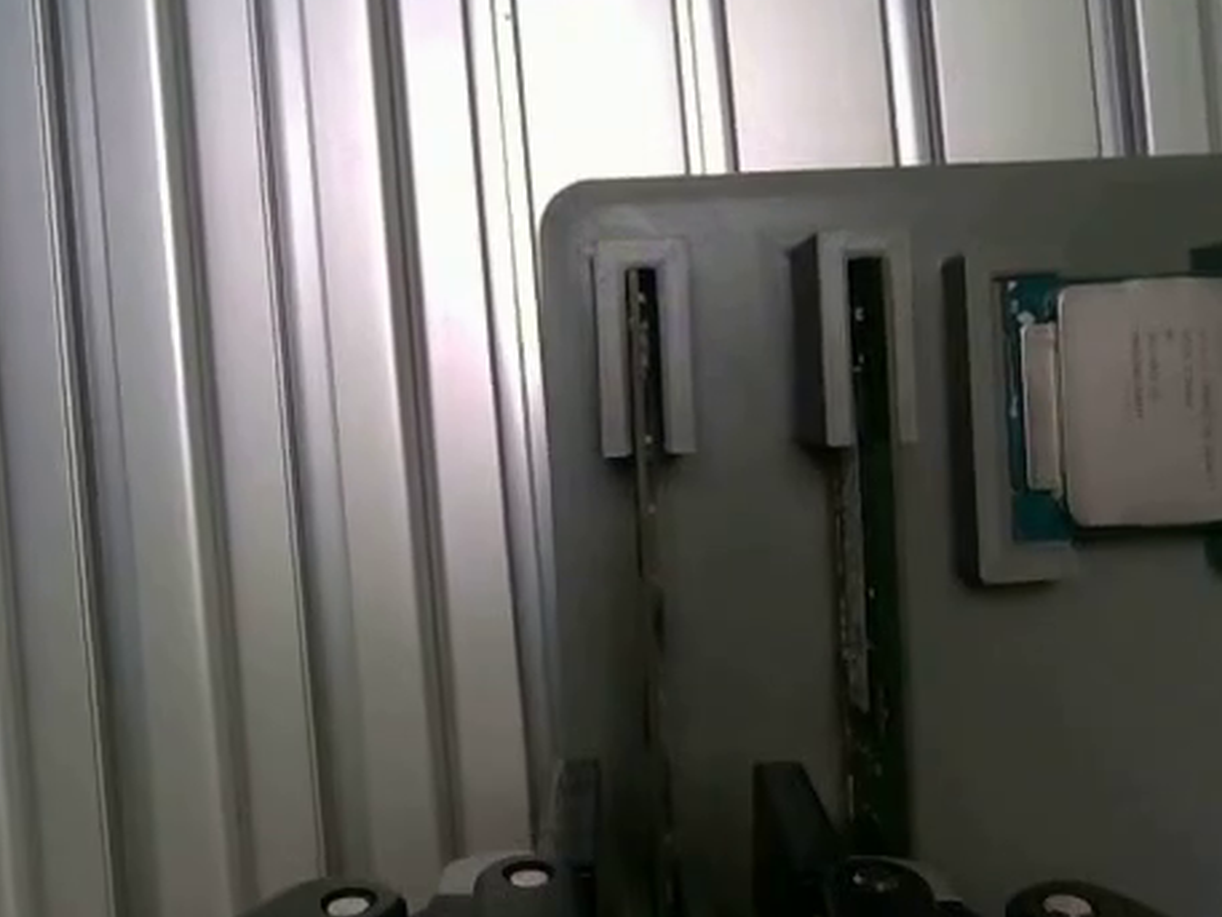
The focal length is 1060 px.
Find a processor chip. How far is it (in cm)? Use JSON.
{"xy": [1156, 397], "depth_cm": 17.8}
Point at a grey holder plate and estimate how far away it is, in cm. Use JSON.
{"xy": [1028, 733], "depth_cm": 19.1}
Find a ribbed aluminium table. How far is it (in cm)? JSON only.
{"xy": [225, 413], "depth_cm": 19.9}
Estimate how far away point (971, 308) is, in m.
0.182
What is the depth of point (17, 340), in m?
0.198
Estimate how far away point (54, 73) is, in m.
0.199
